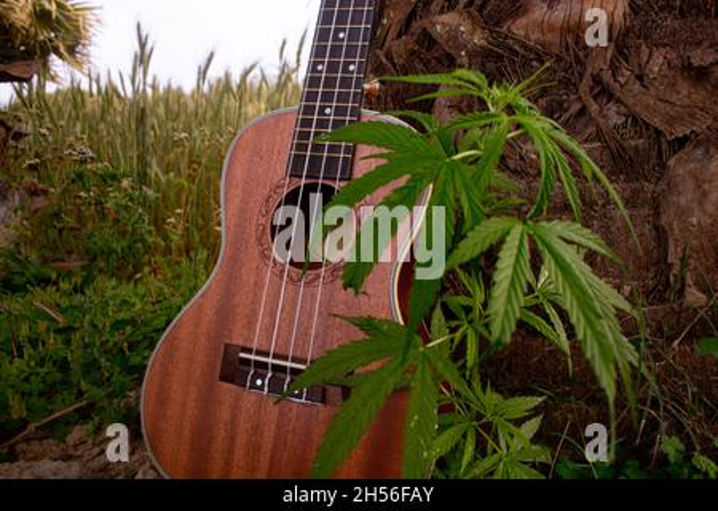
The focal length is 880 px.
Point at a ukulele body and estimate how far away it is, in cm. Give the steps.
Location: (230, 324)
Edge pixels: (243, 478), (294, 110)
Size in the image = √((294 - 243)² + (478 - 110)²) = 372 px
Actual size ≈ 26.7 cm
Distance from the camera = focal length × actual size / size in the image = 880 × 26.7 / 372 = 63.2 cm
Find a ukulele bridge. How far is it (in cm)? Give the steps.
Location: (267, 374)
Edge pixels: (222, 360), (326, 395)
Size in the image = √((326 - 222)² + (395 - 360)²) = 110 px
Actual size ≈ 7.7 cm
Distance from the camera = focal length × actual size / size in the image = 880 × 7.7 / 110 = 61.6 cm
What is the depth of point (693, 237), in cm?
67.3
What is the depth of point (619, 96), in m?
0.688
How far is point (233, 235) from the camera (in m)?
0.675
